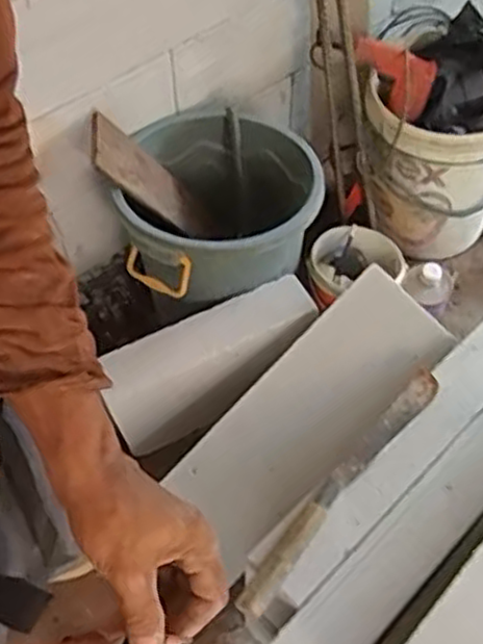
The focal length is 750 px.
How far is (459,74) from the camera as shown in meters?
1.507

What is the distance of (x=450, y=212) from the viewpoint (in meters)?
1.563

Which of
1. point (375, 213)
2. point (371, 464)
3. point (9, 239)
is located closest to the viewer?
point (9, 239)

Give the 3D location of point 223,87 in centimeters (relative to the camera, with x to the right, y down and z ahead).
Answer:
(-3.2, -45.5, 155.0)

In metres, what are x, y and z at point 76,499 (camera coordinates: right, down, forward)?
(-0.095, 0.104, 0.434)

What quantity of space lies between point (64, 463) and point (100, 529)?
0.145ft

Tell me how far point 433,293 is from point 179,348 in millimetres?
559

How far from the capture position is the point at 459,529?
1.027 metres

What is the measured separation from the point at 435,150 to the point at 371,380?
1.567 ft

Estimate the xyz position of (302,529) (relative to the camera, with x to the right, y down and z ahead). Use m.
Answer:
(0.085, 0.288, 1.009)

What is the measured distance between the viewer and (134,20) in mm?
1290

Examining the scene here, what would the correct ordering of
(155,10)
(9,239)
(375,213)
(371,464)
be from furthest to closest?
(375,213) → (155,10) → (371,464) → (9,239)

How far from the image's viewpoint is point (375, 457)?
110.2cm

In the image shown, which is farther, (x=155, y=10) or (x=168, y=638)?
(x=155, y=10)

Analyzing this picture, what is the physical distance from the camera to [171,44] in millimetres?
1393

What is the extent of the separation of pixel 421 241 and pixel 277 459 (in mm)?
669

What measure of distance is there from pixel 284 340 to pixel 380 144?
458 mm

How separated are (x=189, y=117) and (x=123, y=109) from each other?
15.5cm

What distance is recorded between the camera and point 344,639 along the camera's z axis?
37.52 inches

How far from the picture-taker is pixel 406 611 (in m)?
0.950

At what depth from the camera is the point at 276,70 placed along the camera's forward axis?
1.636 m

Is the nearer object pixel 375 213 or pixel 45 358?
pixel 45 358
